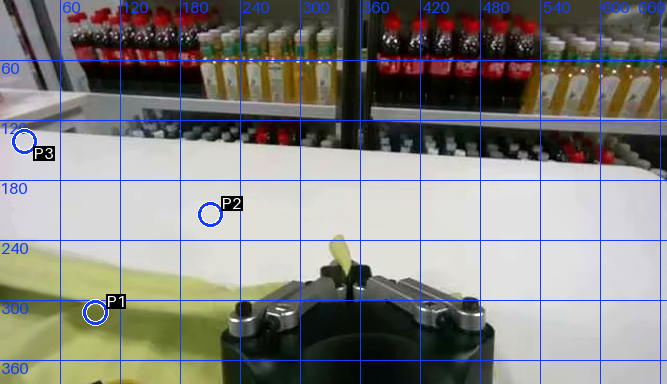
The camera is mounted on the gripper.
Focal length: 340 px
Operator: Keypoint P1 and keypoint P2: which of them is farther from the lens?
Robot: Keypoint P2.
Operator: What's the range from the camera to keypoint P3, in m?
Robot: Roughly 0.595 m.
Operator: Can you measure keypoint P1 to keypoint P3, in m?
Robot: Roughly 0.503 m.
